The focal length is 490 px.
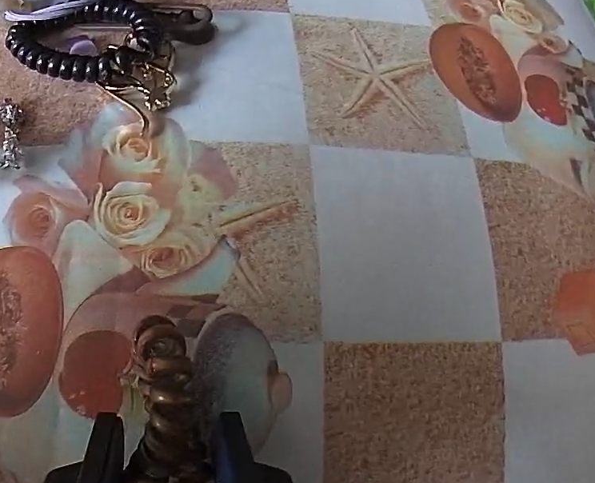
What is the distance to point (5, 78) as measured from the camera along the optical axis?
15.7 cm

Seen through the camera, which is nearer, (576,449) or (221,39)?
(576,449)

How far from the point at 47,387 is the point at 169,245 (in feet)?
0.182

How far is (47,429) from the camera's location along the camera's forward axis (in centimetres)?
11.8

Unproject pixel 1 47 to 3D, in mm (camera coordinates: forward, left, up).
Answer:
(163, 113, 84)

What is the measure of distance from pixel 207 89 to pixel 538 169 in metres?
0.129

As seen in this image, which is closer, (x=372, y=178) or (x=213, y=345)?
(x=213, y=345)

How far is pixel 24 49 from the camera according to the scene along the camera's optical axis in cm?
15.1

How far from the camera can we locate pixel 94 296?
13.4 centimetres

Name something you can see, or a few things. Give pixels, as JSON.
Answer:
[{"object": "bronze spiral hair tie", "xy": [168, 449]}]

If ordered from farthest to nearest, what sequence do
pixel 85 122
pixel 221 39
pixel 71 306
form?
pixel 221 39 > pixel 85 122 > pixel 71 306

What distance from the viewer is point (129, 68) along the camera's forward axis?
0.156 meters

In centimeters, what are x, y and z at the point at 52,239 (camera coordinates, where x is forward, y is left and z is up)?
(13.8, 7.4, 0.2)

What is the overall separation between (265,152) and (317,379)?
0.243 feet

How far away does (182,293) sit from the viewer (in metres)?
0.139

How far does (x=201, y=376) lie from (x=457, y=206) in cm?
10.3

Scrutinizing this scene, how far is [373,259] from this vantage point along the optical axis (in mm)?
154

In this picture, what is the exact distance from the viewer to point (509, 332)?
15.3 centimetres
